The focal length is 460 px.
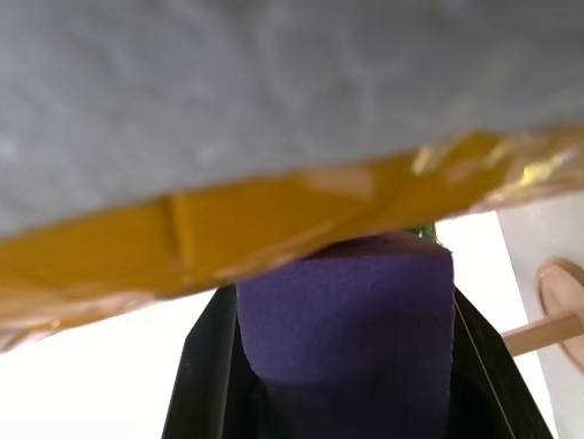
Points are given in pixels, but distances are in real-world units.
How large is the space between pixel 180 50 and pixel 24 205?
0.027 m

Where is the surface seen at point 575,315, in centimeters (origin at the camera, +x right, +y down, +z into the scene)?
(25.8, 8.8, 42.1)

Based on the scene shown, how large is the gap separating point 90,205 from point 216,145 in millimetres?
17

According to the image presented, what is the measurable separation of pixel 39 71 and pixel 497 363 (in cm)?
7.1

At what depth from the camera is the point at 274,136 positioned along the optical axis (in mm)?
52

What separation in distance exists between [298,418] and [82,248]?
38mm

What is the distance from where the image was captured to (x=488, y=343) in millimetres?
72

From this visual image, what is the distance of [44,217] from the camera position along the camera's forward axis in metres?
0.055

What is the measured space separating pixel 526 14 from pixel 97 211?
0.053 metres

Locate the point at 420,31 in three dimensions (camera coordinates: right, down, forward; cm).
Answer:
(1.3, -1.9, 4.6)

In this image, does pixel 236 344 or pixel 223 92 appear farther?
pixel 236 344

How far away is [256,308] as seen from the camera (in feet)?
0.204

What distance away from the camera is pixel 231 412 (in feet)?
0.205

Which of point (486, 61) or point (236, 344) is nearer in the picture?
point (486, 61)

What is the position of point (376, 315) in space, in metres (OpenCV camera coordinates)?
(0.011, 0.013, 0.062)

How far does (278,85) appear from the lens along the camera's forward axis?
4.8cm

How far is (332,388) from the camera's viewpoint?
2.53 inches

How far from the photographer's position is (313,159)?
55 millimetres

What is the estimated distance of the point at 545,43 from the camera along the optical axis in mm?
48
